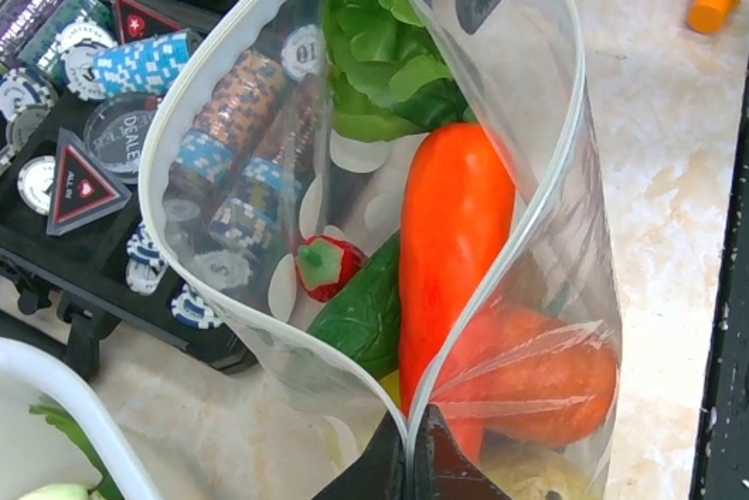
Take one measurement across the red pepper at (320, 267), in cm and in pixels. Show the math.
Actual size ≈ 2.3 cm
Edge pixels: (303, 285), (345, 243)
Apparent size = √((345 − 303)² + (285 − 243)²) = 59 px
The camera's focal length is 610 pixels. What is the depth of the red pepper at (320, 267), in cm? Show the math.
Distance = focal length × actual size ÷ apparent size = 610 × 2.3 ÷ 59 = 23.8 cm
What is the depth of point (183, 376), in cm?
40.9
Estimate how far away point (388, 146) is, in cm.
23.3
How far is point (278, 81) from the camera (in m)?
0.193
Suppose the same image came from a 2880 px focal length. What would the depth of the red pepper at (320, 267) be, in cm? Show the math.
Distance = focal length × actual size ÷ apparent size = 2880 × 2.3 ÷ 59 = 112.3 cm
